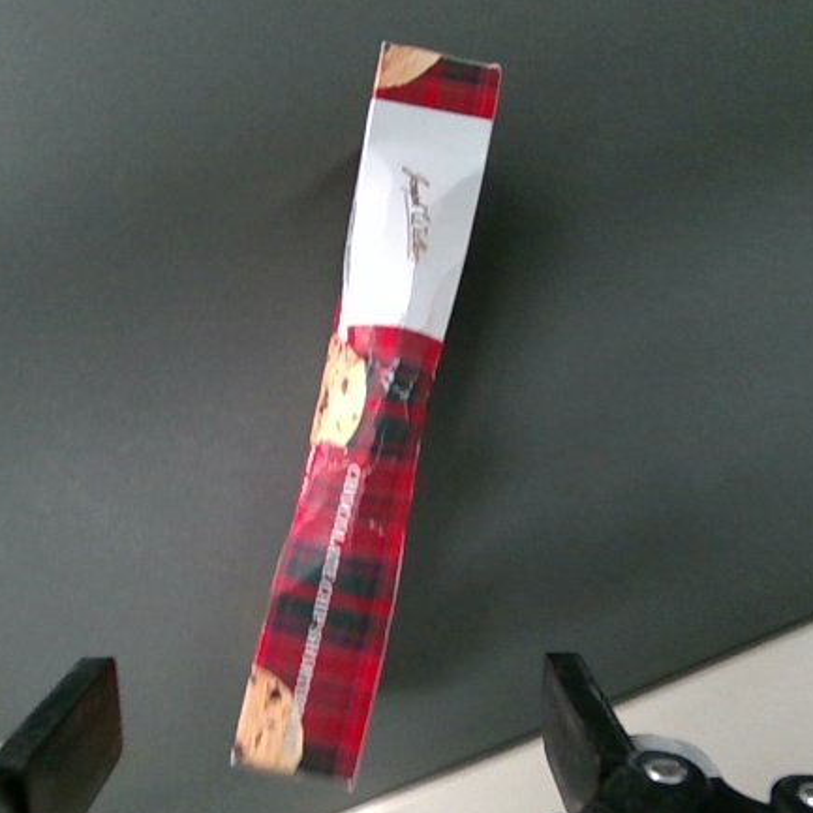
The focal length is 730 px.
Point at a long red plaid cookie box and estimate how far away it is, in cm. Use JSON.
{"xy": [370, 453], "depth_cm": 22.2}
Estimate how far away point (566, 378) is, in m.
0.310
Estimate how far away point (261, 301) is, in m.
0.311
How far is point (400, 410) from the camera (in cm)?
22.3
